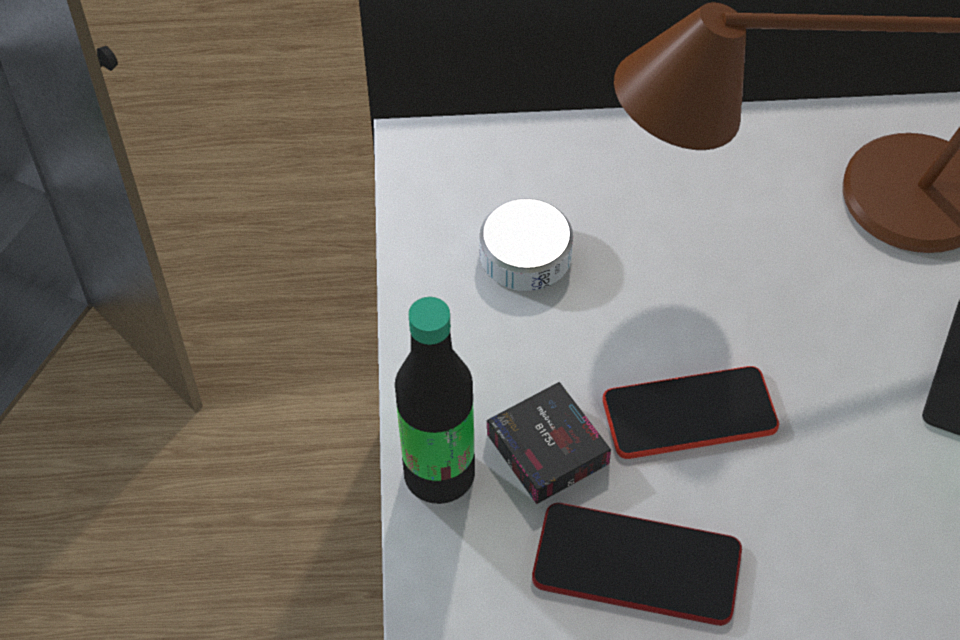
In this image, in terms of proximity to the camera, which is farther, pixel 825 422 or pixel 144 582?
pixel 144 582

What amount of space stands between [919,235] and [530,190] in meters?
0.36

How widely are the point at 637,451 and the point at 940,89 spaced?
2.149 feet

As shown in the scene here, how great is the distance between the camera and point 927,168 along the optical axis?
144.1cm

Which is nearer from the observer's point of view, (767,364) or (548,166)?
(767,364)

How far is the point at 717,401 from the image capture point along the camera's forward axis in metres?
1.31

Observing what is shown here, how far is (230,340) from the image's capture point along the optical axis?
7.287 feet

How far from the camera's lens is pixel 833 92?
1.67 m

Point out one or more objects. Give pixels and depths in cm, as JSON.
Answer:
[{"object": "phone", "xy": [689, 412], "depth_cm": 130.1}, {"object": "box", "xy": [548, 442], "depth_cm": 126.5}]

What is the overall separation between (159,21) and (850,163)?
1501 mm

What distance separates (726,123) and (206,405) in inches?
44.10

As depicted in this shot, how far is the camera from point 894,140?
4.795 feet

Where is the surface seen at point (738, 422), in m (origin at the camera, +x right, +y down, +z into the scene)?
(0.219, 0.087, 1.295)

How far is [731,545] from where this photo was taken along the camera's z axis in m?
1.23

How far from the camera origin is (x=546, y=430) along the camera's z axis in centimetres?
127.2

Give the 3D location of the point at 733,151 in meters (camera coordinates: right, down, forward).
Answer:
(0.246, -0.163, 1.479)

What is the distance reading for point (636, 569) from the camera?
1218 mm

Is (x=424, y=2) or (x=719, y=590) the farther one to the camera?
(x=424, y=2)
